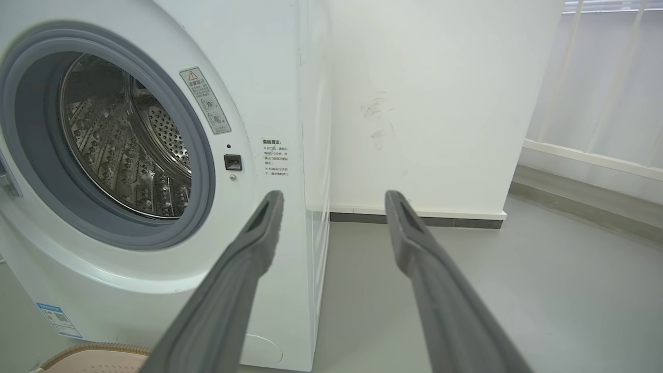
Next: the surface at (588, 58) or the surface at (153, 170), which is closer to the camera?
Pretty sure it's the surface at (153, 170).
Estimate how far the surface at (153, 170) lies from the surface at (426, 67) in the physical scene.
approx 89.1 cm
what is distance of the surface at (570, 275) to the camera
Somewhere near 77.9 cm.
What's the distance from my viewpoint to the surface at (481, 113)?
Somewhere near 84.2 cm.
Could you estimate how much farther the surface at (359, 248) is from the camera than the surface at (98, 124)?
31.2 cm.
